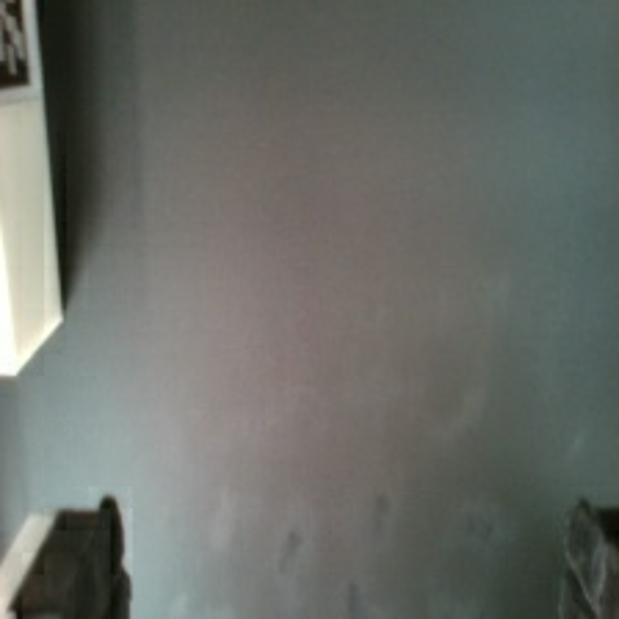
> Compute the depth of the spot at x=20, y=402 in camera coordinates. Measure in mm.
Around 177 millimetres.
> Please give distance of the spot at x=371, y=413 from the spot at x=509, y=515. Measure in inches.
Around 2.6 inches.
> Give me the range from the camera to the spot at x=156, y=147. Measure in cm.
Around 16.0 centimetres.
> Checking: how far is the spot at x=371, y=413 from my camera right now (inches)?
Around 7.0 inches.
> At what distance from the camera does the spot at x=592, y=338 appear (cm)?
Around 17.4 centimetres.
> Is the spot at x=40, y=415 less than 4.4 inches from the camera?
No.
